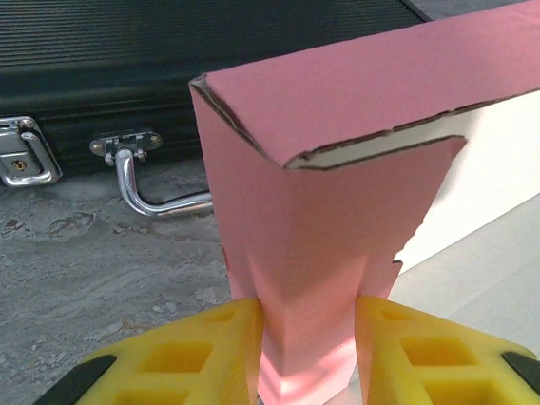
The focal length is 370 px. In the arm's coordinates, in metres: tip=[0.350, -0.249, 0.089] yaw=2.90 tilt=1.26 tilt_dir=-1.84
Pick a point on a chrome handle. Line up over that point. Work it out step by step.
Chrome handle: at (138, 202)
Spot straight below the gripper: (306, 317)
Gap right in the image ≈ -0.080 m
Gap up in the image ≈ 0.084 m
Image right, in the arm's axes = (cos(yaw), sin(yaw)) = (cos(2.90), sin(2.90)) = (-0.971, 0.239)
Image up, in the arm's axes = (-sin(yaw), cos(yaw)) = (-0.239, -0.971)
Move = gap right × image right + gap up × image up = -0.080 × (-0.971, 0.239) + 0.084 × (-0.239, -0.971) = (0.058, -0.101) m
New position = tip + move = (0.350, -0.249) + (0.058, -0.101) = (0.408, -0.350) m
Distance to move = √(0.058² + (-0.101)²) = 0.116 m
Lined up before the move (within 0.02 m)? 0.116 ≥ 0.02, so no
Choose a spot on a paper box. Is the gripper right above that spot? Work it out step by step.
Paper box: at (373, 91)
Spot straight below the gripper: (306, 317)
Gap right in the image ≈ 0.008 m
Gap up in the image ≈ 0.015 m
Image right, in the arm's axes = (cos(yaw), sin(yaw)) = (cos(2.90), sin(2.90)) = (-0.971, 0.239)
Image up, in the arm's axes = (-sin(yaw), cos(yaw)) = (-0.239, -0.971)
Move = gap right × image right + gap up × image up = 0.008 × (-0.971, 0.239) + 0.015 × (-0.239, -0.971) = (-0.011, -0.013) m
New position = tip + move = (0.350, -0.249) + (-0.011, -0.013) = (0.339, -0.262) m
Distance to move = √((-0.011)² + (-0.013)²) = 0.017 m
Lined up (within 0.02 m)? 0.017 < 0.02, so yes
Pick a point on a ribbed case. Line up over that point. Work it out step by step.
Ribbed case: at (135, 25)
Spot straight below the gripper: (306, 317)
Gap right in the image ≈ -0.097 m
Gap up in the image ≈ 0.170 m
Image right, in the arm's axes = (cos(yaw), sin(yaw)) = (cos(2.90), sin(2.90)) = (-0.971, 0.239)
Image up, in the arm's axes = (-sin(yaw), cos(yaw)) = (-0.239, -0.971)
Move = gap right × image right + gap up × image up = -0.097 × (-0.971, 0.239) + 0.170 × (-0.239, -0.971) = (0.054, -0.188) m
New position = tip + move = (0.350, -0.249) + (0.054, -0.188) = (0.404, -0.437) m
Distance to move = √(0.054² + (-0.188)²) = 0.196 m
Lined up before the move (within 0.02 m)? 0.196 ≥ 0.02, so no
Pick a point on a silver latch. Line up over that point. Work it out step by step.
Silver latch: at (21, 153)
Spot straight below the gripper: (306, 317)
Gap right in the image ≈ -0.135 m
Gap up in the image ≈ 0.093 m
Image right, in the arm's axes = (cos(yaw), sin(yaw)) = (cos(2.90), sin(2.90)) = (-0.971, 0.239)
Image up, in the arm's axes = (-sin(yaw), cos(yaw)) = (-0.239, -0.971)
Move = gap right × image right + gap up × image up = -0.135 × (-0.971, 0.239) + 0.093 × (-0.239, -0.971) = (0.109, -0.123) m
New position = tip + move = (0.350, -0.249) + (0.109, -0.123) = (0.459, -0.372) m
Distance to move = √(0.109² + (-0.123)²) = 0.164 m
Lined up before the move (within 0.02 m)? 0.164 ≥ 0.02, so no
